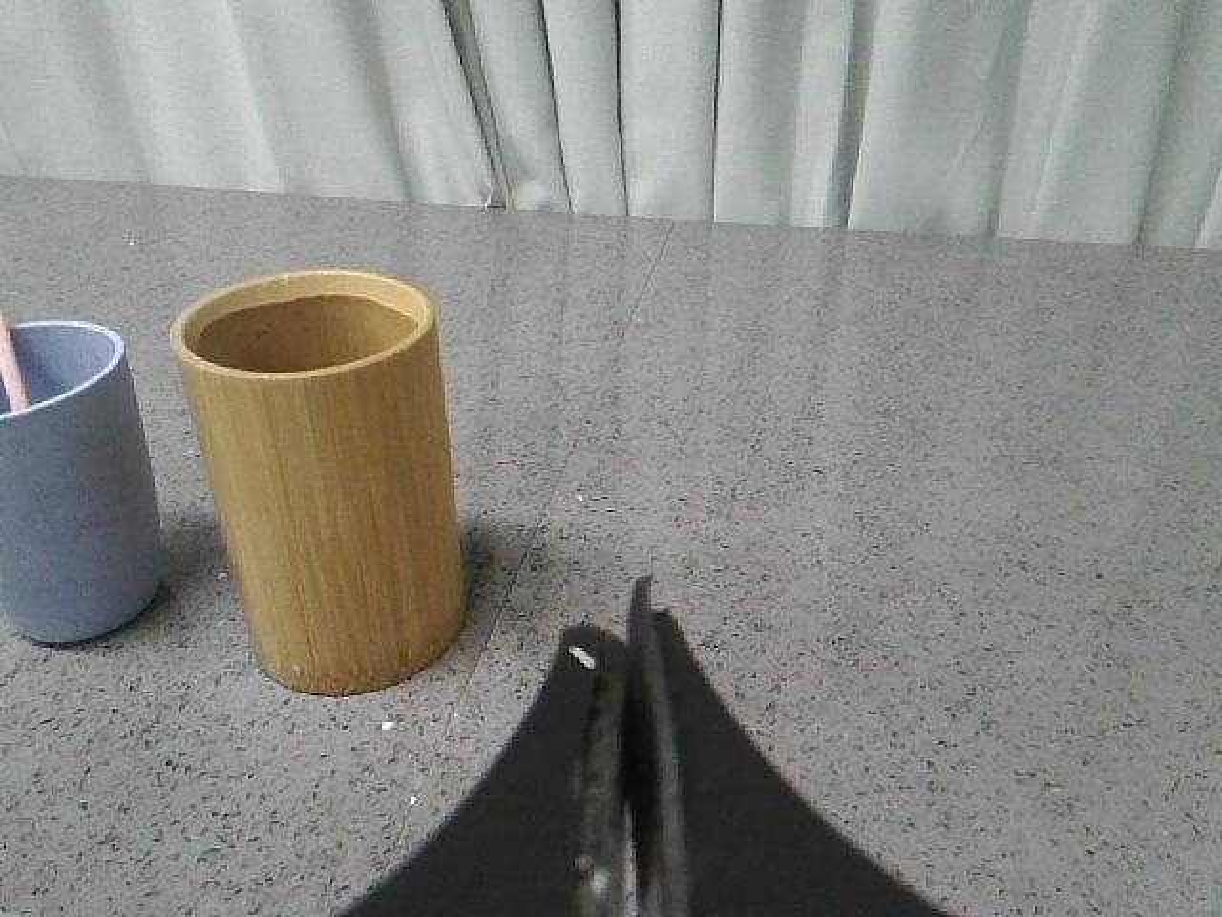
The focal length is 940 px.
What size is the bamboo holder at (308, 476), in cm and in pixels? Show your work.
Real size ≈ 15.1 cm
Edge pixels: (290, 274), (397, 680)
Apparent size = √((397 - 290)² + (680 - 274)²) = 420 px
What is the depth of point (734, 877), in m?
0.065
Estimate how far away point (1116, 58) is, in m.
0.658
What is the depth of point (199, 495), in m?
0.447
